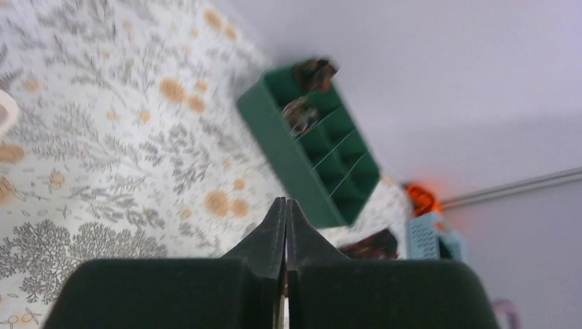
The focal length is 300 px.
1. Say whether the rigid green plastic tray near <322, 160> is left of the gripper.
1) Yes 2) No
2
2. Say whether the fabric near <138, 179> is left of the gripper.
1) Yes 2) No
1
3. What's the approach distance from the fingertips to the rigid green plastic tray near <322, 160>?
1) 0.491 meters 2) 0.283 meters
2
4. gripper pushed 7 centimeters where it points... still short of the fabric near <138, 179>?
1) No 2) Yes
2
